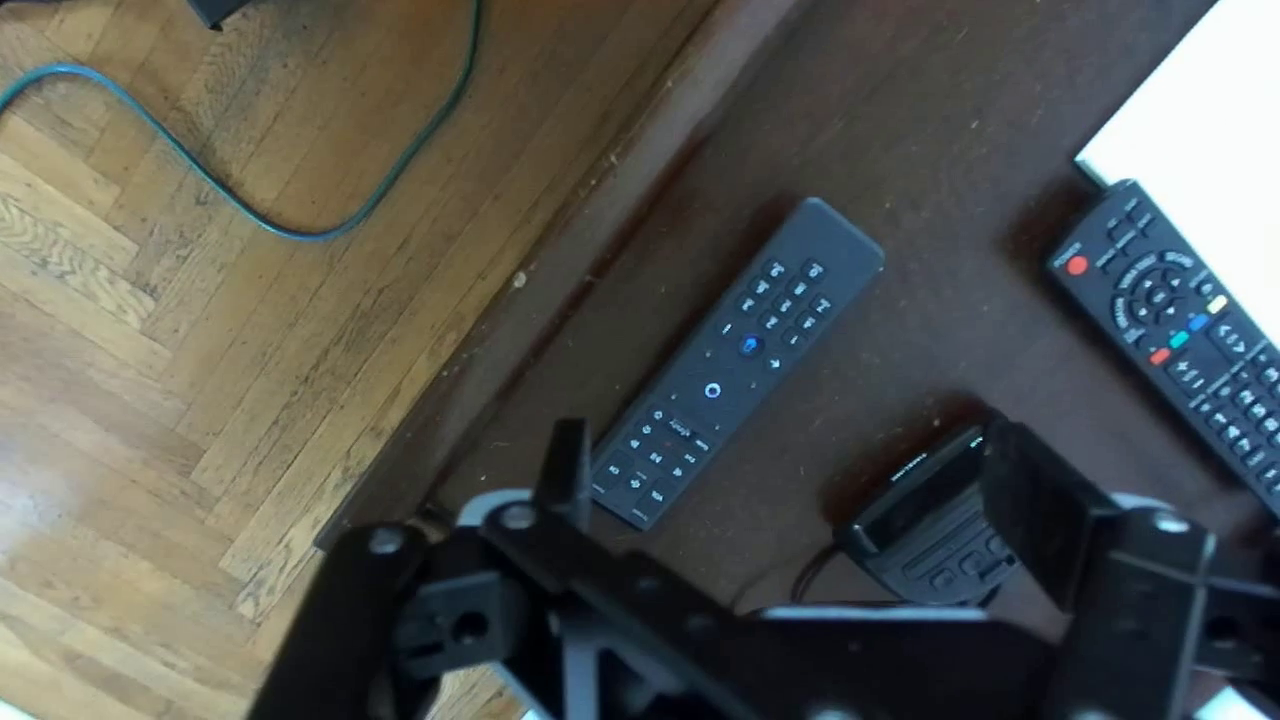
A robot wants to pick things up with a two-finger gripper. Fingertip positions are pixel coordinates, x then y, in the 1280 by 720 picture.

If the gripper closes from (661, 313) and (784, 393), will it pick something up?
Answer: Yes

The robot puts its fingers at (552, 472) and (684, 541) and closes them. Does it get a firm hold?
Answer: No

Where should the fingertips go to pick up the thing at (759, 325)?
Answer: [[659, 322], [769, 404]]

